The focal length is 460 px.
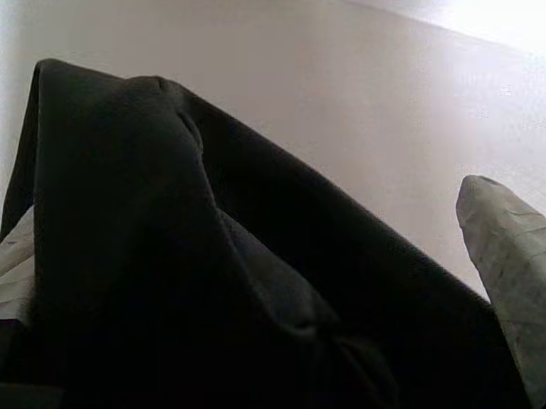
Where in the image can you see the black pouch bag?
[193,256]

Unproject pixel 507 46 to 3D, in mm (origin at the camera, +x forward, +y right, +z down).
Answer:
(542, 272, -183)

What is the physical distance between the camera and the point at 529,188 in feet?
1.547

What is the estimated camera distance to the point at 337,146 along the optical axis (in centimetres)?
39.8

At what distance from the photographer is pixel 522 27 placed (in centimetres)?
52.2

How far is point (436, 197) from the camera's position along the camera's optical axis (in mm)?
415

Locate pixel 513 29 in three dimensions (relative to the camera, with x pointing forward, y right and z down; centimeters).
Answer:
(52.3, 26.9, -19.6)

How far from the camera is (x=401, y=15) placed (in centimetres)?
49.7

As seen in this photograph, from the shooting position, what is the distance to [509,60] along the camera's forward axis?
534 millimetres

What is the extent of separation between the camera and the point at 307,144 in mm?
390

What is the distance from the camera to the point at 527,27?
52.2 cm
